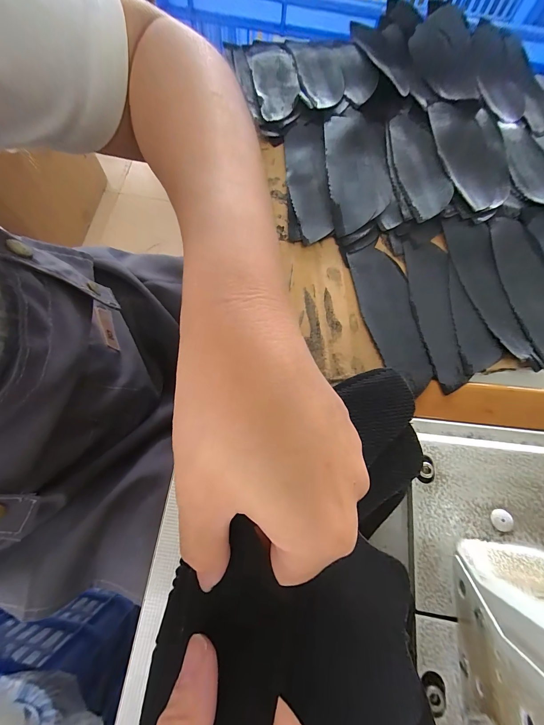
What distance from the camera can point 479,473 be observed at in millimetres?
182

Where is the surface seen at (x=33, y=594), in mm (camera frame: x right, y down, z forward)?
(-212, 207, 255)

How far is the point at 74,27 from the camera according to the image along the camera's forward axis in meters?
0.139

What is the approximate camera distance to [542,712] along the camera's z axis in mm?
102

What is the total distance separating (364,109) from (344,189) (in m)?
0.114

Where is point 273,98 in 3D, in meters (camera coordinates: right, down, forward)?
(0.001, -0.270, 0.293)

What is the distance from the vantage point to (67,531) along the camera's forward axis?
285mm

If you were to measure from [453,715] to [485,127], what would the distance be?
458 mm

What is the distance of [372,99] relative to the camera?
29.9 centimetres

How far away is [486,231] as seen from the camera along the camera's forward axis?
0.836ft

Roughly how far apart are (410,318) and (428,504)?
13.6 centimetres

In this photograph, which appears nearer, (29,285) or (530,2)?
(29,285)

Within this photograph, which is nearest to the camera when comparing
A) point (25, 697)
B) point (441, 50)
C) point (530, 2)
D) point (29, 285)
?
point (29, 285)

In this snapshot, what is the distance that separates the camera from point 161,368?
0.412 meters

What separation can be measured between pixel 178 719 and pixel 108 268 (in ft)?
1.388

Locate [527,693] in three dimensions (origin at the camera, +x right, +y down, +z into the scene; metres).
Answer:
(0.097, 0.126, 0.109)

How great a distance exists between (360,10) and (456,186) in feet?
0.820

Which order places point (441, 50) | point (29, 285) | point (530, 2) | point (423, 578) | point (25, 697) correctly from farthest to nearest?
point (530, 2) → point (441, 50) → point (25, 697) → point (29, 285) → point (423, 578)

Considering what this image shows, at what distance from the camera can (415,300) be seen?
0.237m

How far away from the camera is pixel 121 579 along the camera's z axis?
0.300 meters

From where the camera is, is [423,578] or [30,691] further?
[30,691]

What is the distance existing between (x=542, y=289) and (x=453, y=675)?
276mm
